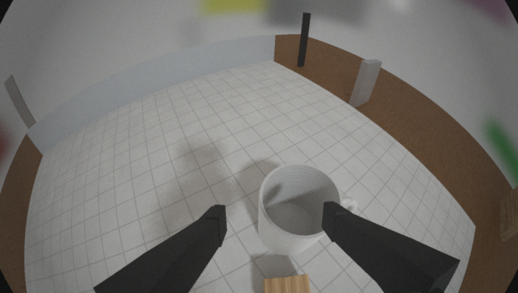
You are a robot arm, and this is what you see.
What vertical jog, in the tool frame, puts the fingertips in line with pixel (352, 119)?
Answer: up by 11.0 centimeters
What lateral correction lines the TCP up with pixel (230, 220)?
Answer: left by 5.2 centimeters
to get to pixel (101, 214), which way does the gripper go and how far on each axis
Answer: left by 29.4 centimeters; down by 7.5 centimeters; forward by 9.7 centimeters
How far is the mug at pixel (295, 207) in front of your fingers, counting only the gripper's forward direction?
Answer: 13.2 centimeters
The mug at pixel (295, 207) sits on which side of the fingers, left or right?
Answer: right
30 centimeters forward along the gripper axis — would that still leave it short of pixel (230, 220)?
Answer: nope
